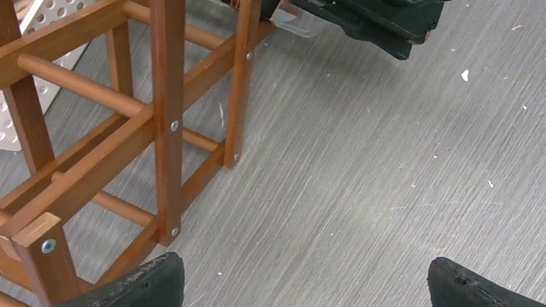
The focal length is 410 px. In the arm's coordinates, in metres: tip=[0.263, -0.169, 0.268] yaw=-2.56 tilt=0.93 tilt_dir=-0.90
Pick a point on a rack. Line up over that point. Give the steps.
Rack: at (3, 235)
Spot straight below the gripper: (338, 243)
Offset right in the image ≈ -0.130 m
Offset up in the image ≈ 0.009 m
Image right, in the arm's axes = (cos(yaw), sin(yaw)) = (cos(-2.56), sin(-2.56)) = (-0.836, -0.549)
Image up, in the arm's axes = (-sin(yaw), cos(yaw)) = (0.549, -0.836)
Move = offset right × image right + offset up × image up = -0.130 × (-0.836, -0.549) + 0.009 × (0.549, -0.836) = (0.114, 0.064) m
Goal = tip + move = (0.263, -0.169) + (0.114, 0.064) = (0.377, -0.105) m
Distance to move = √(0.114² + 0.064²) = 0.131 m
Lined up before moving (within 0.02 m)? 0.131 ≥ 0.02, so no
